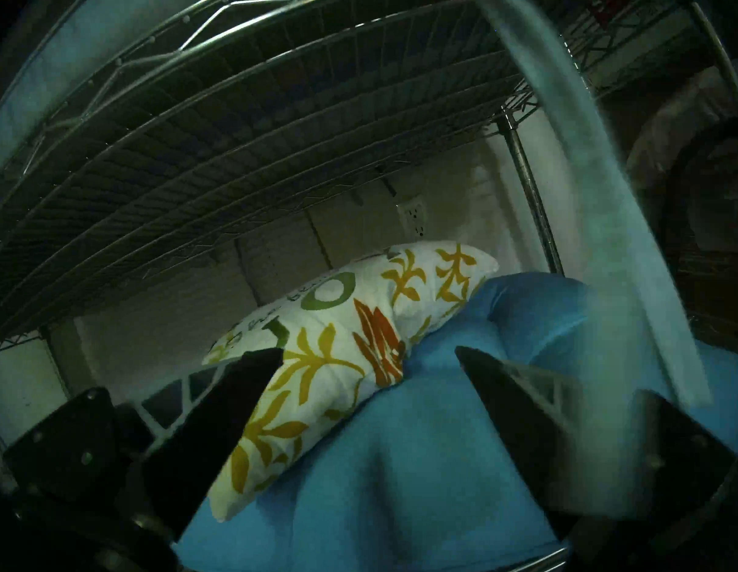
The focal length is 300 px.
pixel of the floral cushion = x=321, y=359
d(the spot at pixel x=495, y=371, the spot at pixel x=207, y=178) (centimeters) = 33
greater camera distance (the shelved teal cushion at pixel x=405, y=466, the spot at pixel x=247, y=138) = spot at pixel x=247, y=138
